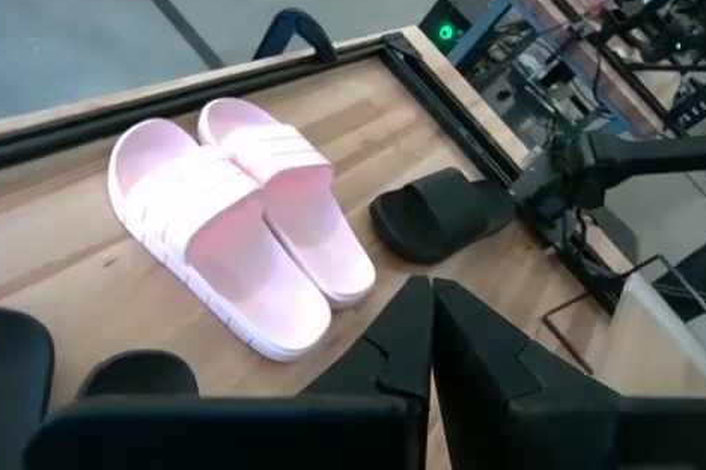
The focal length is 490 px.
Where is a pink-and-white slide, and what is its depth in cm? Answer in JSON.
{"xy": [185, 199], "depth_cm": 39.1}
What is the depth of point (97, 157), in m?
0.424
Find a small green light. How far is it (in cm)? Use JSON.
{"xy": [446, 30], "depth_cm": 228.0}
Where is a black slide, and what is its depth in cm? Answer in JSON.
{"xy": [446, 211], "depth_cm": 58.2}
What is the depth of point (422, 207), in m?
0.579
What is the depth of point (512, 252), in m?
0.713
